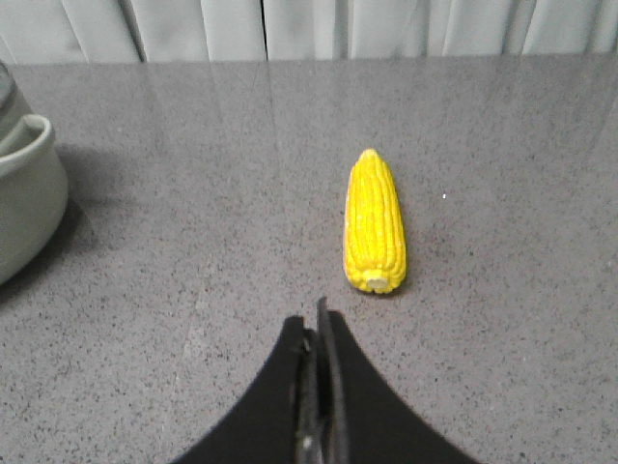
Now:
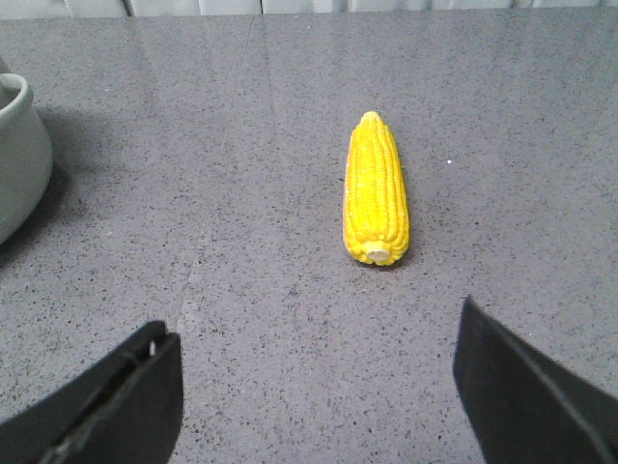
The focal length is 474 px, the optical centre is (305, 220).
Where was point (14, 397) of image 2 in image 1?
[26, 419]
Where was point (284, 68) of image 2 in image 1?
[287, 109]
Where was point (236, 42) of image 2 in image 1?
[242, 85]
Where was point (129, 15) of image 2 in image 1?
[142, 61]
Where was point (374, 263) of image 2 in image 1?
[373, 291]
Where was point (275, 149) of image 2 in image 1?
[279, 184]
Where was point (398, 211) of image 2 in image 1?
[395, 241]
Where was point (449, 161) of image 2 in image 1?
[444, 196]
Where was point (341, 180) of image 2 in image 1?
[341, 213]
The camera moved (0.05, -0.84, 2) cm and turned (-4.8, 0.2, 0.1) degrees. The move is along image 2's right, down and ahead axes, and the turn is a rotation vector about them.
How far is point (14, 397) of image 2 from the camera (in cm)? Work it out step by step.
Match in image 1: (26, 419)
Lens distortion: small
Without the rotation = (26, 419) rotated by (4.8, -0.2, -0.1) degrees = (33, 375)
Shift in y = 375 - 397 = -22 px
Pixels from centre = 375 - 220 = 155 px
Depth = (focal length * move down - pixels from centre * move ahead) / shift = (474 * (-0.84) - 155 * 2) / (-22) = (-398.16 - 310) / (-22) = -708.16 / (-22) = 32.2 cm
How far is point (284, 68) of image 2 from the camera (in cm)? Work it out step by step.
Match in image 1: (287, 109)
Lens distortion: small
Without the rotation = (287, 109) rotated by (4.8, -0.2, -0.1) degrees = (285, 66)
Shift in y = 66 - 68 = -2 px, too small to triangulate
Depth by eye ≈ 59.2 cm
